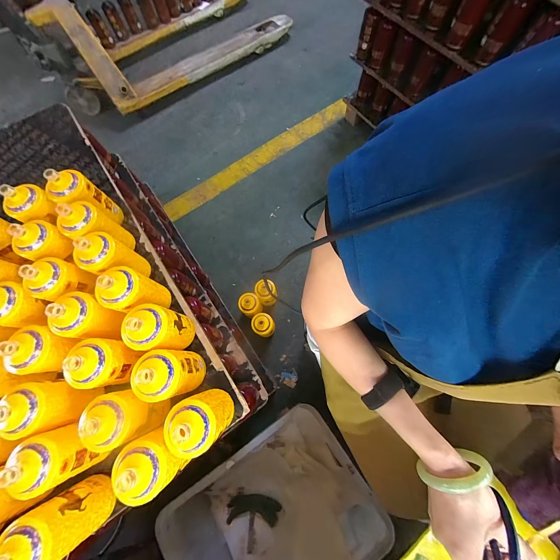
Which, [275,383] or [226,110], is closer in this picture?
[275,383]

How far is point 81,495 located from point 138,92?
190.2 centimetres

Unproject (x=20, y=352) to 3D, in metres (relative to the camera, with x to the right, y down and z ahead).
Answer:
(-0.470, 0.132, 0.430)

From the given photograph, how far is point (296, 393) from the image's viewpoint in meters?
1.028

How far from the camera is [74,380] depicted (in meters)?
0.411

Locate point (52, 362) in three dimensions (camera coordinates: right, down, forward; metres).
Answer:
(-0.441, 0.160, 0.460)

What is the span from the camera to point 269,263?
48.57 inches

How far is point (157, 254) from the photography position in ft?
2.302

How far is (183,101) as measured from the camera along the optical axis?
5.067 ft

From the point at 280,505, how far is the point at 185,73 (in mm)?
2330

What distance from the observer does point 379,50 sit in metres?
1.137

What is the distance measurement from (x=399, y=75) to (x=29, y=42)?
199.3 cm

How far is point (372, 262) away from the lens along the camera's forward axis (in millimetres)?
160

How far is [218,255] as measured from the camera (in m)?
1.226

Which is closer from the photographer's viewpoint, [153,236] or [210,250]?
[153,236]

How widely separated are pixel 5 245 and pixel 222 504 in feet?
3.493

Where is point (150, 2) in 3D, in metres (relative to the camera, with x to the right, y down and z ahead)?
(-0.873, -1.871, 1.617)

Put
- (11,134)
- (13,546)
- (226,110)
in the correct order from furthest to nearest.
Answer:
(226,110) → (11,134) → (13,546)

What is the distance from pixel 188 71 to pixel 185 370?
192.6 cm

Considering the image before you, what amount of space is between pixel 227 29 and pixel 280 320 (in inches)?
96.91

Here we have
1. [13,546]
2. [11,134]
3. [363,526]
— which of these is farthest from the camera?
[11,134]

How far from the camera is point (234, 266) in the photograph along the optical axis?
1.215m
